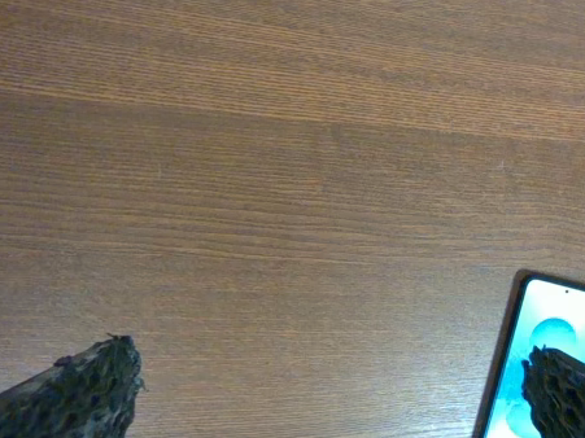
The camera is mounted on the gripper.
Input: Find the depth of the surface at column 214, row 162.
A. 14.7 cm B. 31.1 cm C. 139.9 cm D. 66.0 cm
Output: B. 31.1 cm
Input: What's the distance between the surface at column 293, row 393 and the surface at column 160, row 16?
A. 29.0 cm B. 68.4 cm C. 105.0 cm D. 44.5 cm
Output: A. 29.0 cm
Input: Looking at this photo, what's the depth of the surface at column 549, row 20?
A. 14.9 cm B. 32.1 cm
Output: B. 32.1 cm
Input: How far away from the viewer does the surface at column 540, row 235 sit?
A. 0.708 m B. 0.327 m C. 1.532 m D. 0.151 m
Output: B. 0.327 m
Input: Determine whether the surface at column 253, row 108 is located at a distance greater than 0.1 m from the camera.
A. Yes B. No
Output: A. Yes
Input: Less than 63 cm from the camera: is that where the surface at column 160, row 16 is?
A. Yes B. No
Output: A. Yes
